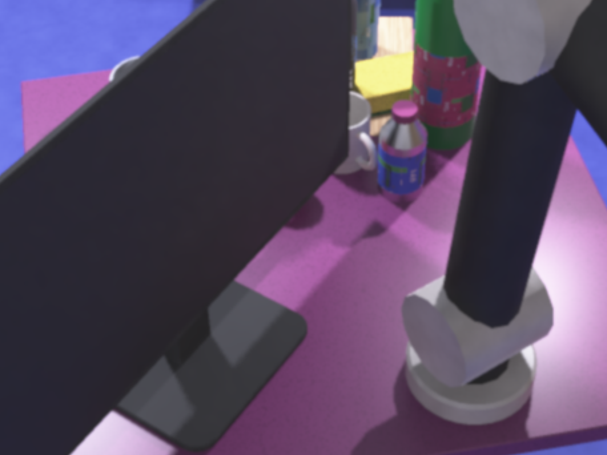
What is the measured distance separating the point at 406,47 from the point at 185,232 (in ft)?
2.160

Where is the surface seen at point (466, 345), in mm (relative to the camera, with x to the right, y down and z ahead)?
(164, 119, 1245)

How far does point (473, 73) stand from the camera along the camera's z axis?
5.104ft

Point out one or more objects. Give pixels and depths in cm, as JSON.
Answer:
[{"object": "bottle", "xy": [443, 51], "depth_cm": 151.7}, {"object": "monitor", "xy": [148, 228], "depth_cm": 117.8}]

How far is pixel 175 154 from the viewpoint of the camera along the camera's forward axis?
1165 mm

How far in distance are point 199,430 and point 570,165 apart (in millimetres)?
619

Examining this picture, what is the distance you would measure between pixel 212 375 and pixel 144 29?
1.671 meters

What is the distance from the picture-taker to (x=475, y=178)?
1.114 meters

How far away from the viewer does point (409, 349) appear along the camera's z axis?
53.83 inches

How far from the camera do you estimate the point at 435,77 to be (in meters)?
1.550

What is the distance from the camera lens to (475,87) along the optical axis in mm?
1581

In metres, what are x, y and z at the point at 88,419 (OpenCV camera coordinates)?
(-0.215, 0.193, 1.231)

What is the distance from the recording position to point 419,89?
1.582 m

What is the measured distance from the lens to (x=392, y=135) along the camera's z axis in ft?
4.935
